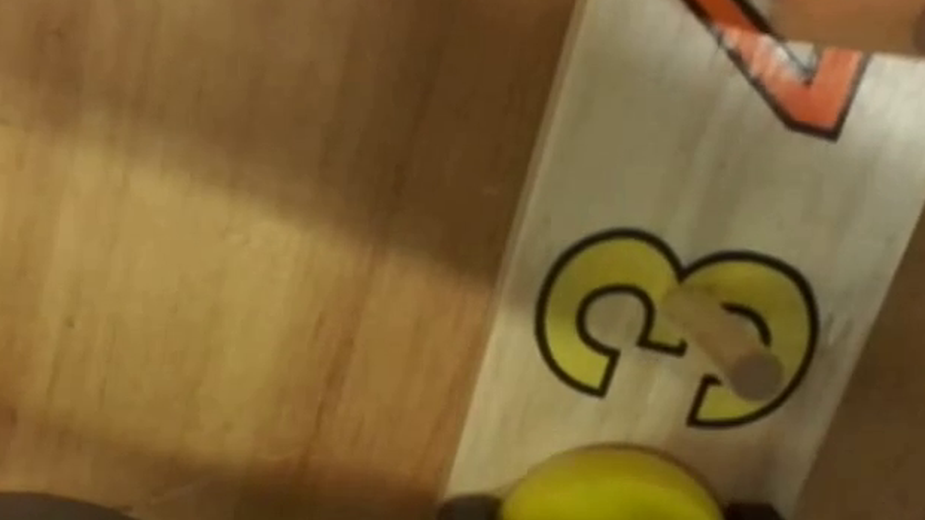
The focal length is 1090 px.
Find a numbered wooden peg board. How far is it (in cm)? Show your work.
Pixel: (742, 148)
Opposite edges: (547, 122), (909, 236)
Size in the image = √((909 - 547)² + (236 - 122)²) = 380 px
Real size ≈ 5.8 cm
Depth = focal length × real size / size in the image = 1090 × 5.8 / 380 = 16.6 cm
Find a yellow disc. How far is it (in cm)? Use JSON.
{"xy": [609, 513], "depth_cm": 16.6}
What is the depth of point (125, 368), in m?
0.172
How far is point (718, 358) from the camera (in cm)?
15.9
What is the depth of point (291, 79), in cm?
15.5
